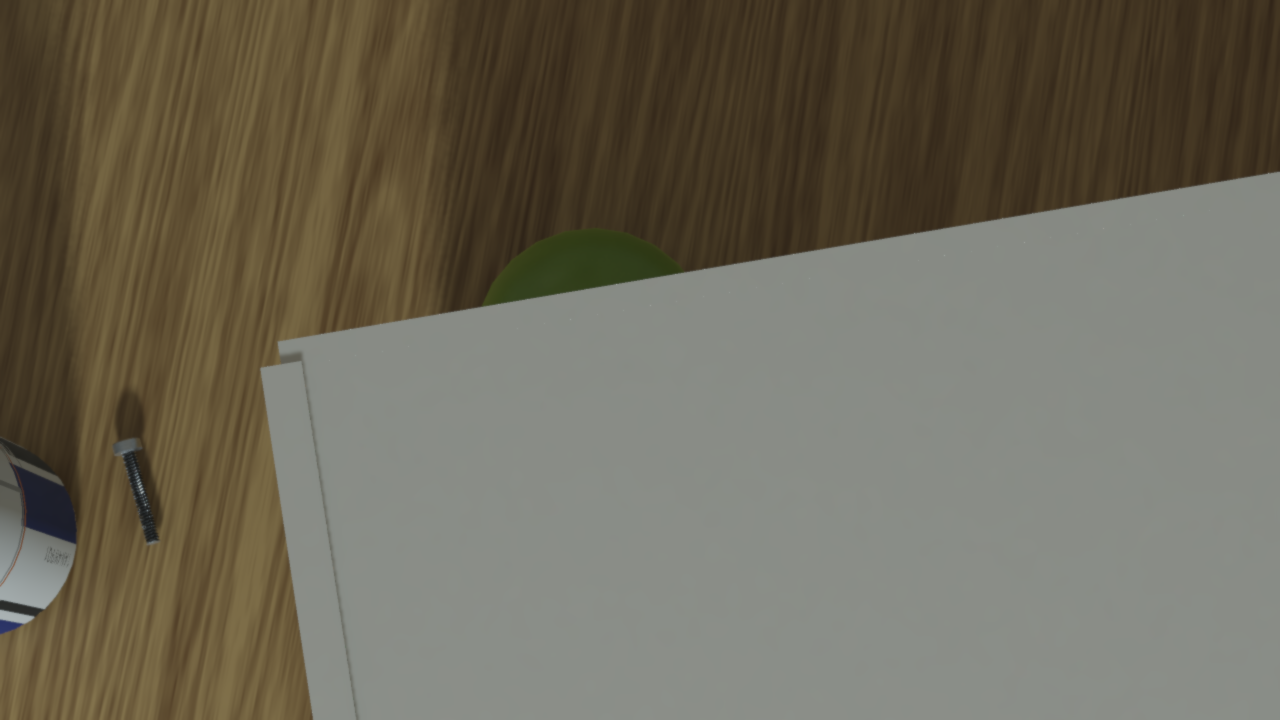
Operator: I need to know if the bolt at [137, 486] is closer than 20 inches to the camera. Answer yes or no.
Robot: No.
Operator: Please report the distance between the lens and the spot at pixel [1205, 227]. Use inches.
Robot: Roughly 14.2 inches.
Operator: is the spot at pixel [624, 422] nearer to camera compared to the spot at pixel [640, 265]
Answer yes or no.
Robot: Yes.
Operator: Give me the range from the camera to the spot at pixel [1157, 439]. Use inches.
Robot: Roughly 14.0 inches.
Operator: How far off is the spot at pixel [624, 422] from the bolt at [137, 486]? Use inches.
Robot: Roughly 12.8 inches.
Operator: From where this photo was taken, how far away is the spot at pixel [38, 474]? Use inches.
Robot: Roughly 24.6 inches.
